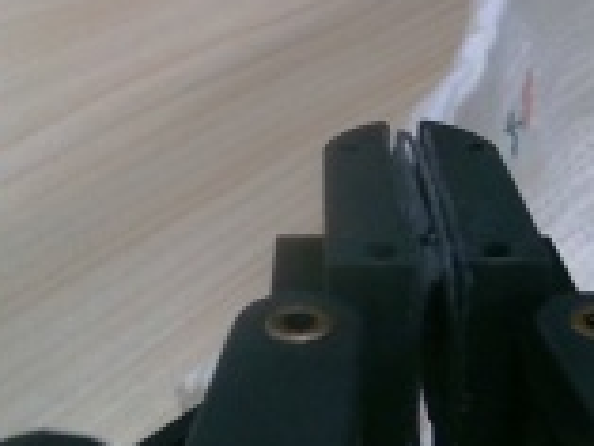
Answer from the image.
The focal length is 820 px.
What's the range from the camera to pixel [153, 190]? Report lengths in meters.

0.250m

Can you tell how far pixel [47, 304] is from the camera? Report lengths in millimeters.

218mm

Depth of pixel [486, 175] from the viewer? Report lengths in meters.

0.095m

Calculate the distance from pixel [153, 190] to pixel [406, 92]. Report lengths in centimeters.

11.1cm

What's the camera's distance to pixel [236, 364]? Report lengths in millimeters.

69mm

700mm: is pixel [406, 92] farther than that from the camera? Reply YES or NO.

NO

